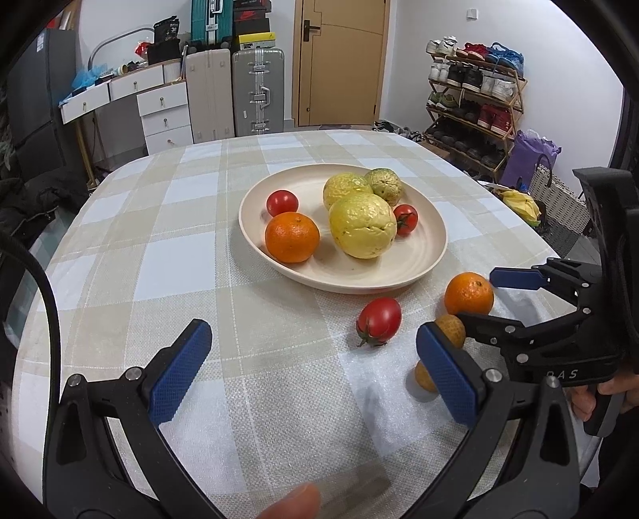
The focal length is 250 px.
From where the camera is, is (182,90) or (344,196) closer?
(344,196)

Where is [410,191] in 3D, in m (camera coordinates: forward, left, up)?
(0.303, -0.130, 0.080)

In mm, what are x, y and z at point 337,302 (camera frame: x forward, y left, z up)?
(209, -21, -45)

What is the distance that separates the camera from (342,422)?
13.4 cm

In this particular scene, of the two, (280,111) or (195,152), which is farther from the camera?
(280,111)

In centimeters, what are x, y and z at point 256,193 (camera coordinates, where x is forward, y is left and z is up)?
(29.5, 7.0, 7.2)

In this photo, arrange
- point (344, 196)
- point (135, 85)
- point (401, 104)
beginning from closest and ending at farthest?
point (344, 196)
point (135, 85)
point (401, 104)

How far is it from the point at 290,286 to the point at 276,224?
0.057 metres

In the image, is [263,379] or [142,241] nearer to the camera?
[263,379]

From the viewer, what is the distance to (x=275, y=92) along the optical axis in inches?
66.17

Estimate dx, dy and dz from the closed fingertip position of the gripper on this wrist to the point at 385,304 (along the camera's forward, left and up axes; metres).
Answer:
(0.046, -0.054, -0.005)

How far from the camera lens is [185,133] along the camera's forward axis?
1.665 meters

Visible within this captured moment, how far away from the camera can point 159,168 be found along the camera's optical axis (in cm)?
42.6

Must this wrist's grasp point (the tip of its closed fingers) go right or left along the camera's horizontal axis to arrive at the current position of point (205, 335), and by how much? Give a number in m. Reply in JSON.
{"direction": "left", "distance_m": 0.049}

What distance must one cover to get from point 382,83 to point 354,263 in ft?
9.960

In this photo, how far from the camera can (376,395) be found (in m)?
0.148

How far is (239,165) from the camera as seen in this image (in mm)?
418

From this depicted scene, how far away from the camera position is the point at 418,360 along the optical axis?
6.58 inches

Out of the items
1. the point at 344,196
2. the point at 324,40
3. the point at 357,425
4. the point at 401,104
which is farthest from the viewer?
the point at 401,104

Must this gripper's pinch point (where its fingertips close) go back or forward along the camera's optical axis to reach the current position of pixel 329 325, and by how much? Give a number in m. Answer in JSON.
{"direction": "forward", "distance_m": 0.062}

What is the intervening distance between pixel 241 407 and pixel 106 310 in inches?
6.69

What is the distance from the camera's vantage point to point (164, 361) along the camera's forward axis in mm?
69

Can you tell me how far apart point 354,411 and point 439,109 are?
2189mm

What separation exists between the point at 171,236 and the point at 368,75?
2.945 meters

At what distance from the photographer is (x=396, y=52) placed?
2.028 meters

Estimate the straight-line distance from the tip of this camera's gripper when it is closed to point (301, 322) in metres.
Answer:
0.068

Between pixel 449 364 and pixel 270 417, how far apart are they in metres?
0.121
